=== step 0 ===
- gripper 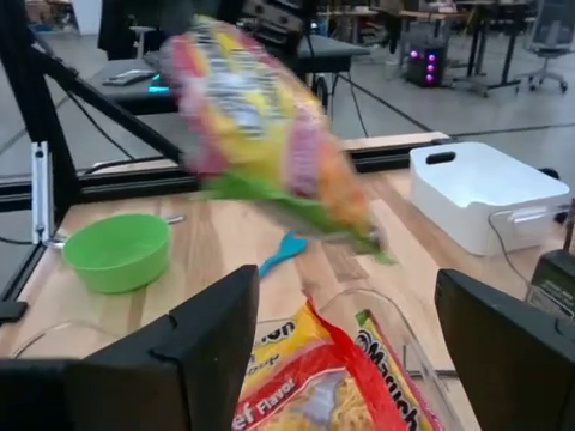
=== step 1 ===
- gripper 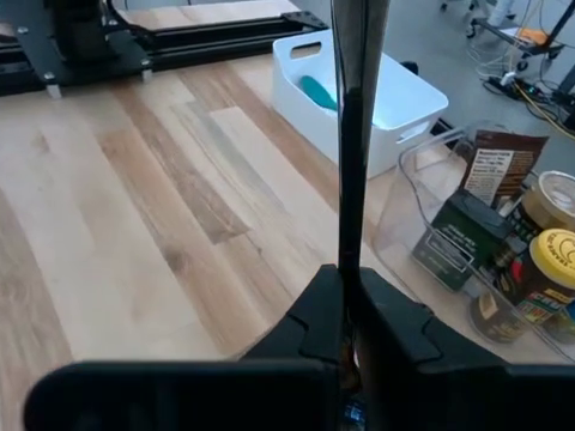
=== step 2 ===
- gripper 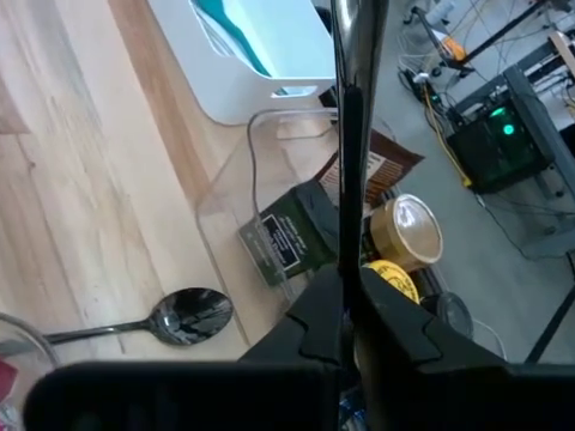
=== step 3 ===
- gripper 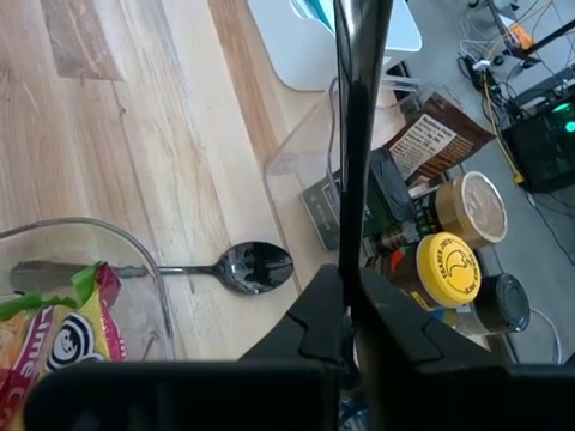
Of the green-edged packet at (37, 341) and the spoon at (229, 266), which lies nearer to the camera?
It's the green-edged packet.

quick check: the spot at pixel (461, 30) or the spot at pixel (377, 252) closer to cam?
The spot at pixel (377, 252) is closer to the camera.

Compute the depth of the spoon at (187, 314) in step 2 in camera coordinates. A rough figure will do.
Somewhere near 270 mm.

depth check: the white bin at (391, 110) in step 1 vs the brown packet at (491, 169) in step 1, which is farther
The white bin.

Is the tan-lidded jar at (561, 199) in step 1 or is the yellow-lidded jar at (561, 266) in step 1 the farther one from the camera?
It's the tan-lidded jar.

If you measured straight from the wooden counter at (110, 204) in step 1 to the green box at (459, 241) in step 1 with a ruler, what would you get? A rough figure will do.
I get 326 mm.

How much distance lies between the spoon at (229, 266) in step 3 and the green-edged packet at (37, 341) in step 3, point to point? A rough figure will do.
Roughly 130 mm in a straight line.

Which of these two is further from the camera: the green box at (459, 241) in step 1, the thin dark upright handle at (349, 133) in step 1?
The green box, by depth.

